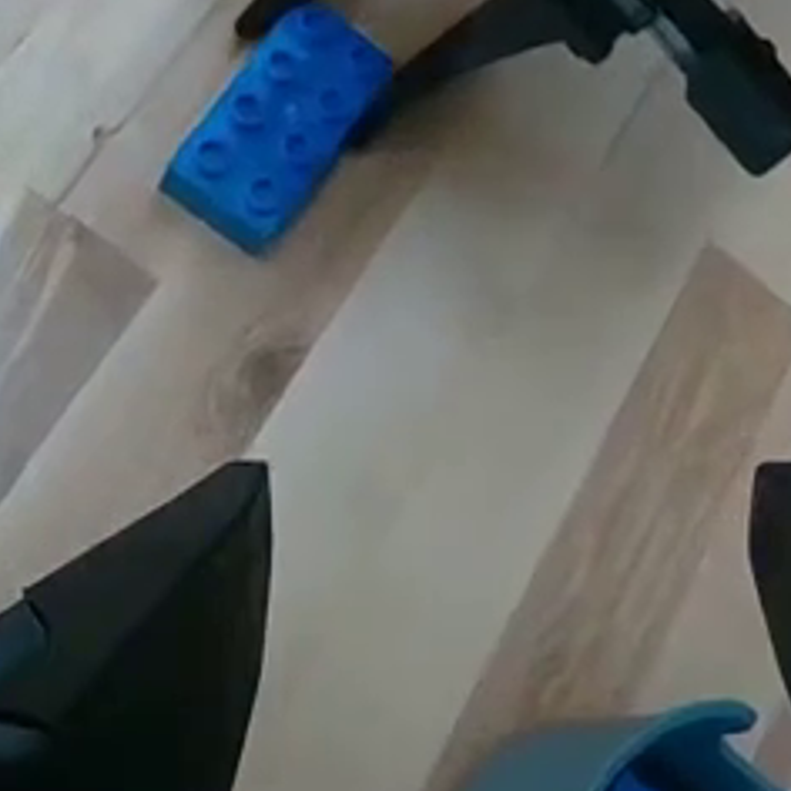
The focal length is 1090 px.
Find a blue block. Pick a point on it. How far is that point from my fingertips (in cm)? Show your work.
Where the fingertips would meet: at (502, 518), depth ≈ 11.0 cm
Blue block: at (253, 162), depth ≈ 28.2 cm
Ahead = object depth − fingertip depth = 28.2 − 11.0 = 17.2 cm
Right of the fingertips ≈ -4.9 cm
Down from the fingertips ≈ -6.2 cm
Straight-line distance = √(ahead² + right² + down²) = √(17.2² + (-4.9)² + (-6.2)²) = 18.9 cm
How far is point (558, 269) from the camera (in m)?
0.327
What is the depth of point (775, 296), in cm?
35.5
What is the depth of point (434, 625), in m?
0.293
